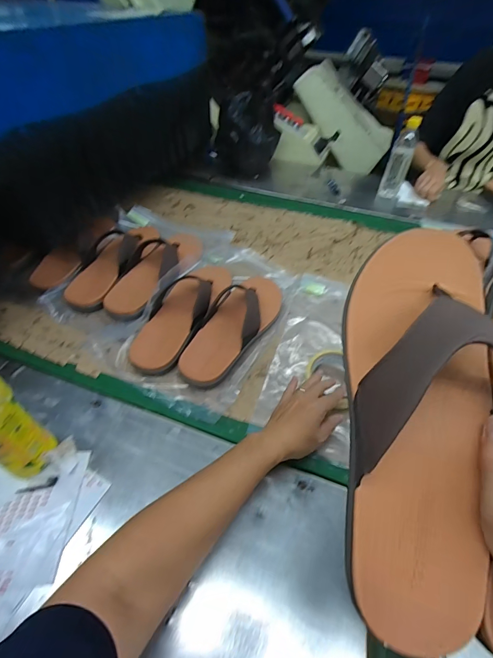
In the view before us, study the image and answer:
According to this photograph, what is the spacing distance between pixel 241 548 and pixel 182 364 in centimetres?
27.2

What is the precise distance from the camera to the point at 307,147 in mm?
1178

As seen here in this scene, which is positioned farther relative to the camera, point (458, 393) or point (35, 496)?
point (35, 496)

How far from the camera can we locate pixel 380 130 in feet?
4.667

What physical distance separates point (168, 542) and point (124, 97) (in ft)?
2.647

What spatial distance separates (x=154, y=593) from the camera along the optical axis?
26.8 centimetres

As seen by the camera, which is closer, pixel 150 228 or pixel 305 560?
pixel 305 560

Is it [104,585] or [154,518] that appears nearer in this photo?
[104,585]

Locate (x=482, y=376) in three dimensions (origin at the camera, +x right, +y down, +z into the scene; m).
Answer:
(0.173, 0.035, 0.240)

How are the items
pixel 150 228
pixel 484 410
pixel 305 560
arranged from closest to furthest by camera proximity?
pixel 484 410, pixel 305 560, pixel 150 228

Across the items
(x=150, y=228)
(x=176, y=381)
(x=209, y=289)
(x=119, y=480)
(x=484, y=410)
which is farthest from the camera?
(x=150, y=228)

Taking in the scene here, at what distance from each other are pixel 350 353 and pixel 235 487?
0.663 feet

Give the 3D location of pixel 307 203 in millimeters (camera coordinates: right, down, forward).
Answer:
(190, -389, 1015)

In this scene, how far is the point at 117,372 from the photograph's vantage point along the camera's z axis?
1.794 feet

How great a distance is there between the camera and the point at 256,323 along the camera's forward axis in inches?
22.74

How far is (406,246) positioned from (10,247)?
0.700 metres

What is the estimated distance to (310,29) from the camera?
119.5 centimetres

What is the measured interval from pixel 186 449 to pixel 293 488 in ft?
0.511

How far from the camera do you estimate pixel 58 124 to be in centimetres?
58.1

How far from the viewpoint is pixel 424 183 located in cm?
104.1

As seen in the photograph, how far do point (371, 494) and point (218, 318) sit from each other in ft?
1.382

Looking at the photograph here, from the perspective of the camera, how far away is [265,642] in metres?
0.330

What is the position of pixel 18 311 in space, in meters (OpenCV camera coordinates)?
(-0.455, -0.034, 0.643)
